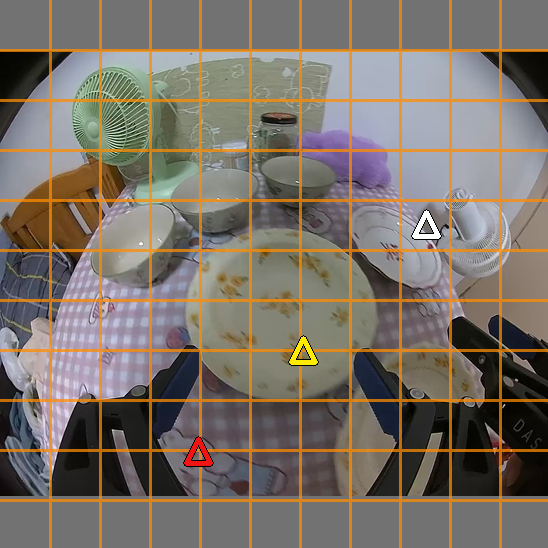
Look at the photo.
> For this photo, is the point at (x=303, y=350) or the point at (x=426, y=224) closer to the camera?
The point at (x=303, y=350).
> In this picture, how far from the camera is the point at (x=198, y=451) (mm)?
Close to 158 mm.
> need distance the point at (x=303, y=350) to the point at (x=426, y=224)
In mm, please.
My estimate is 777 mm.
